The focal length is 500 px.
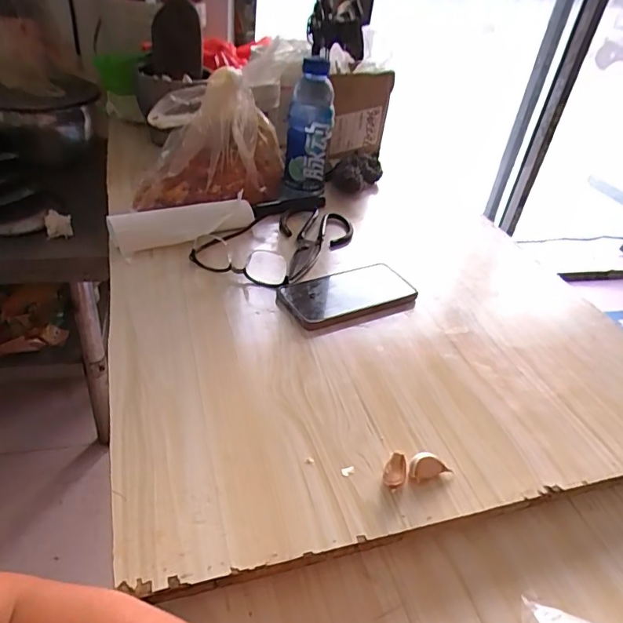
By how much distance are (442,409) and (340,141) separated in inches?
24.37

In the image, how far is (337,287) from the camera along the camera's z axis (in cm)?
59.3

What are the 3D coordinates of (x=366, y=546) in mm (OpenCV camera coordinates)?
(40, 171, 363)

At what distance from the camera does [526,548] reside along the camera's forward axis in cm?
40.0

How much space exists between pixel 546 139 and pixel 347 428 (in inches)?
65.50

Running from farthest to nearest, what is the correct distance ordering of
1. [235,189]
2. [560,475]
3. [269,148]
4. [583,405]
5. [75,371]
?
1. [75,371]
2. [269,148]
3. [235,189]
4. [583,405]
5. [560,475]

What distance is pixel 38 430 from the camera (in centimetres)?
124.3

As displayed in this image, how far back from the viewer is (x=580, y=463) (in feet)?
1.431

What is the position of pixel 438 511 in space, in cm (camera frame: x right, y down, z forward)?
(9.8, 15.5, 38.5)

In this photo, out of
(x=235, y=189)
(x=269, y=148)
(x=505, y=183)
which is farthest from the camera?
(x=505, y=183)

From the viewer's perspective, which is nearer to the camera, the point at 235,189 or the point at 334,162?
the point at 235,189

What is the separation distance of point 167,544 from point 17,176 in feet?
2.310

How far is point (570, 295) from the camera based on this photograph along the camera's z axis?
2.124 meters

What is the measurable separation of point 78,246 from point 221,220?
335 mm

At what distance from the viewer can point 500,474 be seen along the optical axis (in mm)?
417

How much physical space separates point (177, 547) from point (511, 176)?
1.873 metres

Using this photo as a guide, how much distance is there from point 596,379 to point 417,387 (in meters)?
0.213

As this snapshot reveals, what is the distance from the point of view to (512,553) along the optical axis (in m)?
0.393

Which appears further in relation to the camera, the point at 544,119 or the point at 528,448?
the point at 544,119

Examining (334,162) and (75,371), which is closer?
(334,162)

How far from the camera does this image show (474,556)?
1.269ft

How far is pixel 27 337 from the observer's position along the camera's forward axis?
1.001 metres

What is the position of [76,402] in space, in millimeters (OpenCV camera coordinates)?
(-613, 236, 1297)
